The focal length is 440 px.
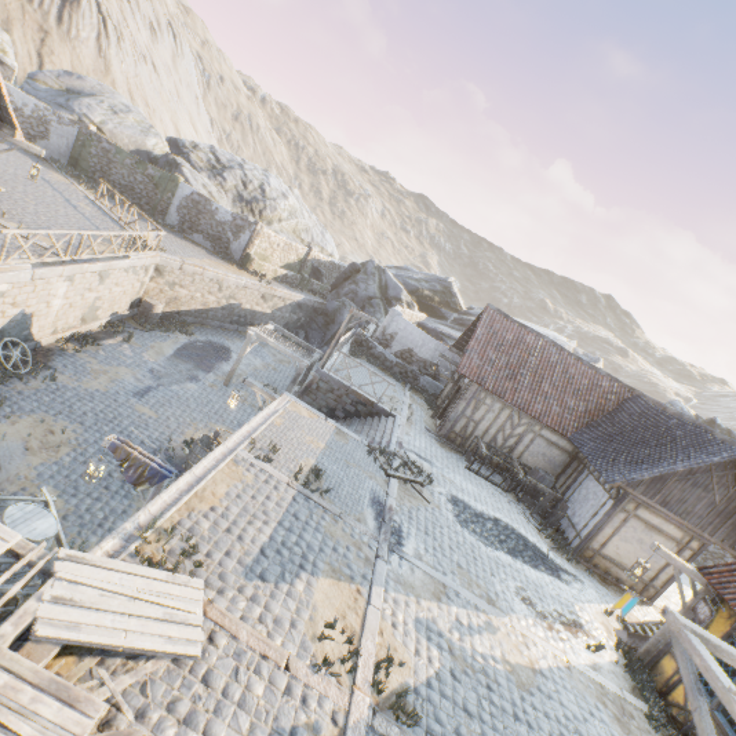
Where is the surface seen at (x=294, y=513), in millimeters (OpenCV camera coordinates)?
(-1616, 3131, 9406)

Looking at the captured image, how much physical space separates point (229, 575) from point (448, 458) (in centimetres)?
1228

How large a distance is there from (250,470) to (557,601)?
9.20 m

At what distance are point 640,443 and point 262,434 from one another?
13571 millimetres

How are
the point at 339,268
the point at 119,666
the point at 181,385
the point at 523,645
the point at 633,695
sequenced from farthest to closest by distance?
the point at 339,268 → the point at 181,385 → the point at 633,695 → the point at 523,645 → the point at 119,666

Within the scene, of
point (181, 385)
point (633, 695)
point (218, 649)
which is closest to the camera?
point (218, 649)

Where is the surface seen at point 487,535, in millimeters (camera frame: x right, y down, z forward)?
(3574, 5099, 13686)

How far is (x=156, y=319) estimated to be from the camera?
71.8ft

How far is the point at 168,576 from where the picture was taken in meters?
6.25

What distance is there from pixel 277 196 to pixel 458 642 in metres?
38.5

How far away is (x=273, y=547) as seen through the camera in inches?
321

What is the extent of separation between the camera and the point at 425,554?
10822 millimetres

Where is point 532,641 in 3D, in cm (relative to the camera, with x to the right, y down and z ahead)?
(365, 613, 1014)

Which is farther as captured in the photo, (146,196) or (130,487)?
(146,196)

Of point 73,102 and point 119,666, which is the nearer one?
point 119,666

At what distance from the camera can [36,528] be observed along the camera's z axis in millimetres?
7448

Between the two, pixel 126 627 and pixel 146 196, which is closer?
pixel 126 627

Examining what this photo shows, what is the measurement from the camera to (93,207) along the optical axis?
74.7 feet

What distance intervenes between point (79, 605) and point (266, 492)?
4.55 metres

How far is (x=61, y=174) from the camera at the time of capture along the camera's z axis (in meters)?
25.6

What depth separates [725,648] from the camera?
7663 millimetres

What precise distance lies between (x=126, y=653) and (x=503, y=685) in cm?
677

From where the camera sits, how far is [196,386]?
62.0ft
